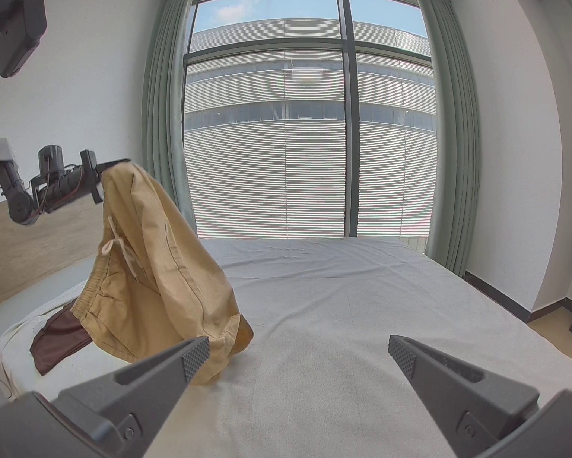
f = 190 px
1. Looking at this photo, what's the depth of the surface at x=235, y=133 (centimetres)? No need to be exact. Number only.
146
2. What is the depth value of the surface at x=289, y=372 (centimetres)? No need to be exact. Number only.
35
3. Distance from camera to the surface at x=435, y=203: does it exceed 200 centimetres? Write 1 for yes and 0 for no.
0
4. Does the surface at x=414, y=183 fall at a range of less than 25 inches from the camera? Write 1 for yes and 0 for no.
0
